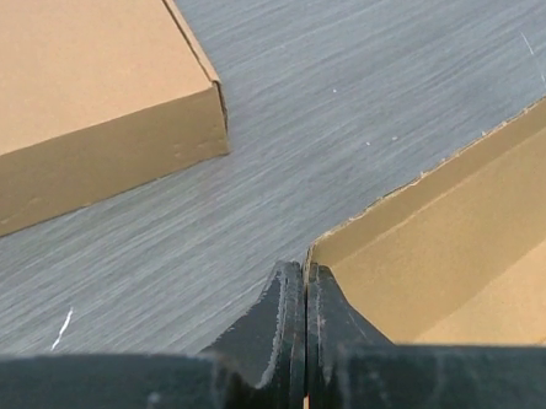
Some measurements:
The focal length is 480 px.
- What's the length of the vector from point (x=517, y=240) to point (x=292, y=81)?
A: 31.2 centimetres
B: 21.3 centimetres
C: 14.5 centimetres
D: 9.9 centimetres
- B
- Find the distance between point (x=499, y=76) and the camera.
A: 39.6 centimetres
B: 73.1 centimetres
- A
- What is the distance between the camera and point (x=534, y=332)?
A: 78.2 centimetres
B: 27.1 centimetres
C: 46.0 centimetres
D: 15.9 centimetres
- B
